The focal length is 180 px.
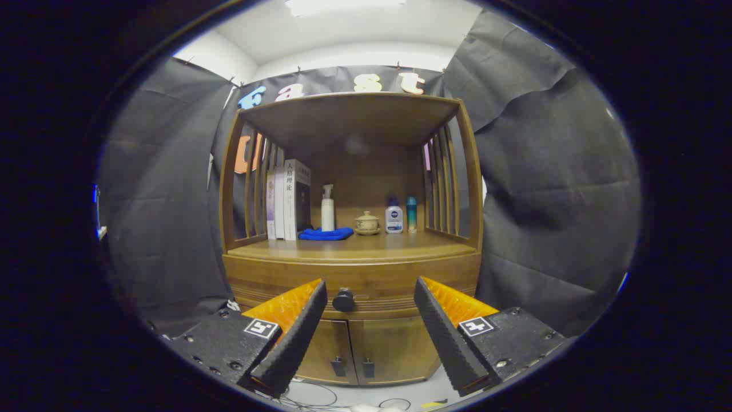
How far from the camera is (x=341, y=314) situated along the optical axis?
0.284 metres

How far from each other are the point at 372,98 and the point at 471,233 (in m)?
0.399

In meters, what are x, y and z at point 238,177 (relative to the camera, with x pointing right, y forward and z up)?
(-0.822, 0.909, 0.223)

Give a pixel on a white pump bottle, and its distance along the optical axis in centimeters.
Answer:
(328, 208), 60.8 centimeters

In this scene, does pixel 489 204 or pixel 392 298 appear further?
pixel 489 204

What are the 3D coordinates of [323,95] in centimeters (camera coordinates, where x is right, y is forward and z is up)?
(-10.5, 32.0, 28.7)

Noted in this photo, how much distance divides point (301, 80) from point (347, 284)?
1520mm

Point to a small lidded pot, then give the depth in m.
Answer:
[366,222], 0.581 m

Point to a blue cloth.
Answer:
(326, 233)

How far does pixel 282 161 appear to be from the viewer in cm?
60.3

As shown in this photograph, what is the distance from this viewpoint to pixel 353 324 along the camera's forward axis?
283 millimetres

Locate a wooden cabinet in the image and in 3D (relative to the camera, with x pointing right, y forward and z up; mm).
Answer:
(355,274), at (-27, 298, -130)

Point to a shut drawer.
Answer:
[285, 289]

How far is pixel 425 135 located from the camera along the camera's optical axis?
552 mm

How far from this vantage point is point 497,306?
62.5 centimetres

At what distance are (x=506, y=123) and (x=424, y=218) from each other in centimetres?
68.9

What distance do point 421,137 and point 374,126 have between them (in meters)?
0.180

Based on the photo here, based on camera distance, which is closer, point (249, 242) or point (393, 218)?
point (249, 242)

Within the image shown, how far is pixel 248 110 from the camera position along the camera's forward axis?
1.000ft

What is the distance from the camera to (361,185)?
2.163 ft

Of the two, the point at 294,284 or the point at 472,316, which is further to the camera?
the point at 294,284

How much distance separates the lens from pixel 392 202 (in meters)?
0.634
